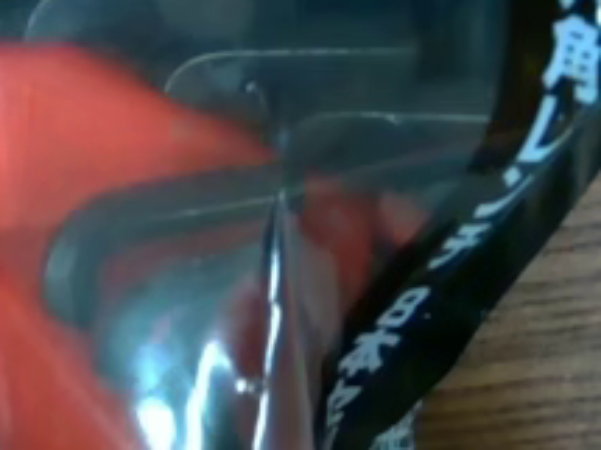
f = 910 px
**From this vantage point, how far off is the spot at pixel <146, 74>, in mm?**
approximately 73 millimetres

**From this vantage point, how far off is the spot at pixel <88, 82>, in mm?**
approximately 72 millimetres

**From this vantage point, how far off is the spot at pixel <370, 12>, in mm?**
approximately 72 millimetres

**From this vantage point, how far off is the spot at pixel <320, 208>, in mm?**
approximately 73 millimetres

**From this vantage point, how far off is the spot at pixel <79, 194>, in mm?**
approximately 70 millimetres

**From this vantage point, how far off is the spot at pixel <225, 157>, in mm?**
approximately 72 millimetres

